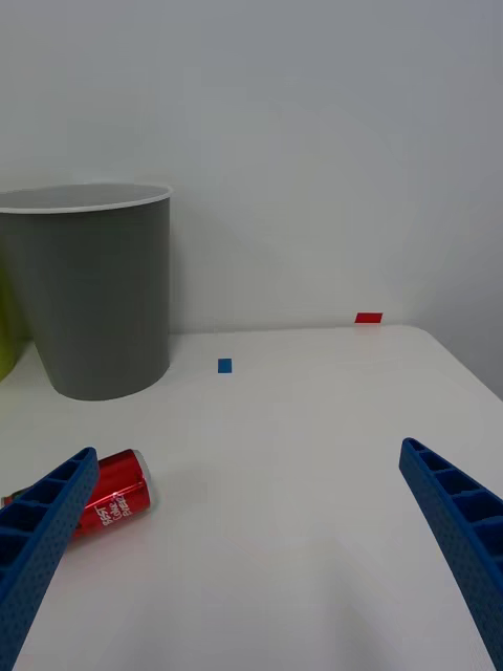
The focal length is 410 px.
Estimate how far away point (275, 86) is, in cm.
50.9
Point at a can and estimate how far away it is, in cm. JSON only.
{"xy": [123, 485], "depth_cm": 32.5}
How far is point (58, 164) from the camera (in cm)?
53.5
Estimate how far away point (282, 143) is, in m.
0.543
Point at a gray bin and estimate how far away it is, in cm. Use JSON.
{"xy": [91, 283], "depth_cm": 41.8}
